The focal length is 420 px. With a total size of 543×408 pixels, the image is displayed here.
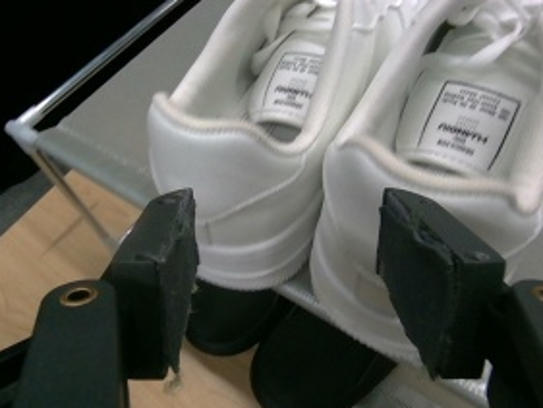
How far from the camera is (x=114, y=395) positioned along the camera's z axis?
0.050 meters

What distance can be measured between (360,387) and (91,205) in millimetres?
372

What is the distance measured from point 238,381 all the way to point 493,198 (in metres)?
0.318

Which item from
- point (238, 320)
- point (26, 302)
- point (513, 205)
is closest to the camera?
point (513, 205)

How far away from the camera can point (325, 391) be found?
33.5 cm

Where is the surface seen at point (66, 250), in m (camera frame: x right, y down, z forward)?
(-0.240, 0.054, 0.481)

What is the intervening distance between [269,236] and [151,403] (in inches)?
10.80

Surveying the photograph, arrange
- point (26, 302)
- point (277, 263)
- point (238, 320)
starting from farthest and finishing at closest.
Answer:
1. point (26, 302)
2. point (238, 320)
3. point (277, 263)

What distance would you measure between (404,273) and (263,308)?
0.301 m

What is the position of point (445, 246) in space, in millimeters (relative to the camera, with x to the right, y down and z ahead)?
(32, 8, 78)

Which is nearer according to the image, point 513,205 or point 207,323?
point 513,205

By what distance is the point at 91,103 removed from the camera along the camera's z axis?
0.326m

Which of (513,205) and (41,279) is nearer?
(513,205)

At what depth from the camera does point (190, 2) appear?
16.03 inches

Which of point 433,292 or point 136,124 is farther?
point 136,124

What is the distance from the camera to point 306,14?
22.9 cm

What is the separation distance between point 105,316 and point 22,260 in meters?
0.499

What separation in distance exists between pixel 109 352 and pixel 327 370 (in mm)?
316

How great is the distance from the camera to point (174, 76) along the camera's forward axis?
342 millimetres

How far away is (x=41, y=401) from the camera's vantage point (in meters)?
0.049

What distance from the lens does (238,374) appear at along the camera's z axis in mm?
385

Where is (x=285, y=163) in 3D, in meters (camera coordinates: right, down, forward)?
(0.005, -0.016, 0.168)

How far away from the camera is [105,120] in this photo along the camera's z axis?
12.32 inches
